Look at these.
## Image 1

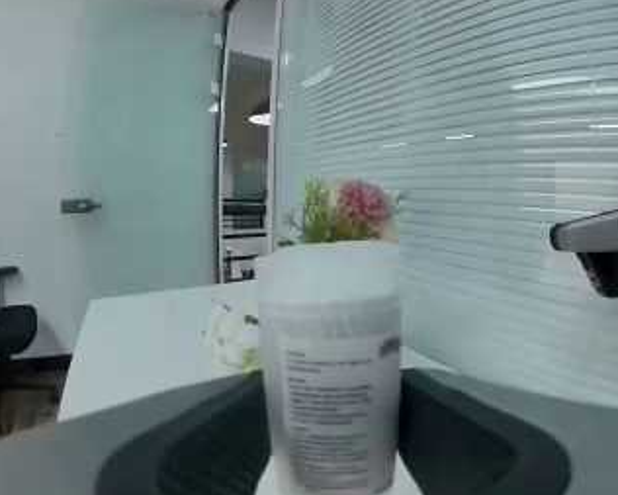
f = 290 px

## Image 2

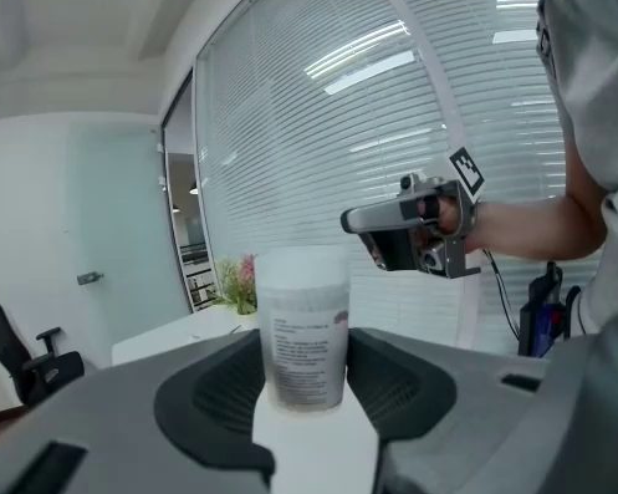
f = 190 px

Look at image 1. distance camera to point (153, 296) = 85.3 cm
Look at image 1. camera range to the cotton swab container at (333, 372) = 7.8 cm
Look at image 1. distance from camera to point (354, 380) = 7.8 cm
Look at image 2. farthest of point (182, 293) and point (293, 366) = point (182, 293)
